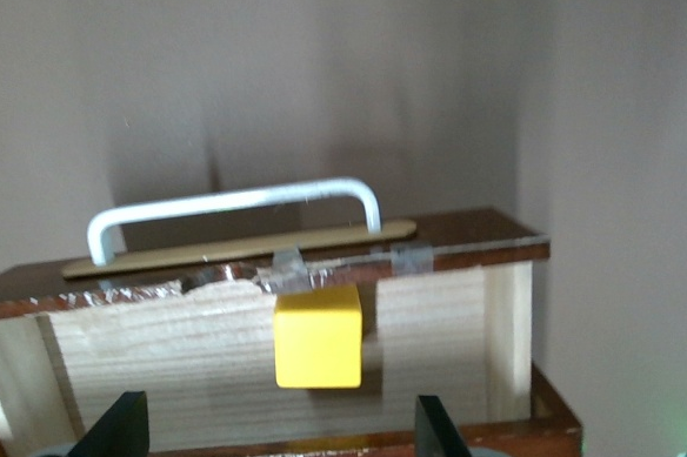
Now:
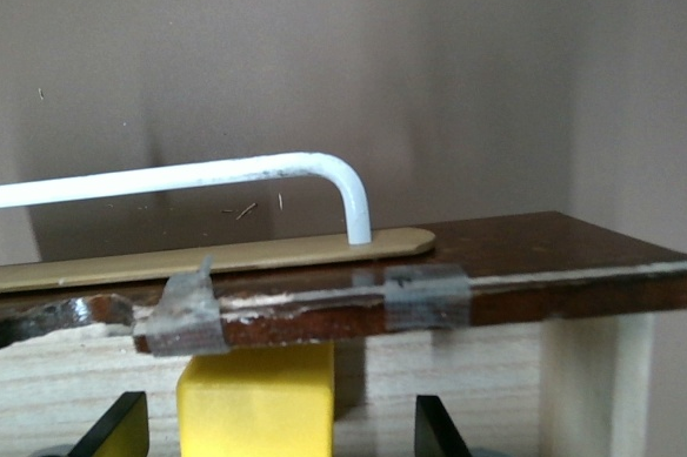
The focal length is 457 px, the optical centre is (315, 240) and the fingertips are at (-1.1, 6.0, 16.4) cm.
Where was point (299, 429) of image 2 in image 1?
[343, 336]
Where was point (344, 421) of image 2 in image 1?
[362, 342]
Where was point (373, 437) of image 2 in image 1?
[381, 352]
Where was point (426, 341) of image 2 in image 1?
[413, 289]
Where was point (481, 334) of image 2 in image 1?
[447, 283]
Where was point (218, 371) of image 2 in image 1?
[296, 305]
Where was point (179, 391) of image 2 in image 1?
[274, 318]
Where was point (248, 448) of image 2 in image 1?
[315, 347]
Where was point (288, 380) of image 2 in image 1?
[336, 308]
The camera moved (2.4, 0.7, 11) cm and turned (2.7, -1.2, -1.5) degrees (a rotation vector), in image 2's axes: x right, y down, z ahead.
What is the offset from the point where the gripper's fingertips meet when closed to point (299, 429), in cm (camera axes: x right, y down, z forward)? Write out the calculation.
In image 1: (343, 336)
Lens distortion: small
Without the rotation = (343, 336) rotated by (-2.7, 1.2, 1.5) degrees = (350, 360)
Parallax in y = 360 - 429 = -69 px
Pixels from centre = 360 - 240 = 120 px
Depth = (focal length × move down - pixels from centre × move ahead) / parallax = (457 × 0.7 - 120 × 11) / (-69) = (319.9 - 1320) / (-69) = -1000.1 / (-69) = 14.5 cm
Right of the camera = (x - centre x) × depth / focal length = (299 - 315) × 14.5 / 457 = -0.5 cm
Down from the camera = (y - centre y) × depth / focal length = (429 - 240) × 14.5 / 457 = 6.0 cm
Offset = (right, down, depth) - fingertips = (-0.5, 6.0, 14.5) - (-1.1, 6.0, 16.4) = (0.6, 0.0, -1.9) cm
Would closing now pinch that exact spot? yes
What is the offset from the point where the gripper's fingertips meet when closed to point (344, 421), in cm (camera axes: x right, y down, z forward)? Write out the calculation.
In image 1: (362, 342)
Lens distortion: small
Without the rotation = (362, 342) rotated by (-2.7, 1.2, 1.5) degrees = (369, 366)
Parallax in y = 366 - 421 = -55 px
Pixels from centre = 366 - 240 = 126 px
Depth = (focal length × move down - pixels from centre × move ahead) / parallax = (457 × 0.7 - 126 × 11) / (-55) = (319.9 - 1386) / (-55) = -1066.1 / (-55) = 19.4 cm
Right of the camera = (x - centre x) × depth / focal length = (344 - 315) × 19.4 / 457 = 1.2 cm
Down from the camera = (y - centre y) × depth / focal length = (421 - 240) × 19.4 / 457 = 7.7 cm
Offset = (right, down, depth) - fingertips = (1.2, 7.7, 19.4) - (-1.1, 6.0, 16.4) = (2.3, 1.7, 3.0) cm
Would closing now pinch that exact spot? no
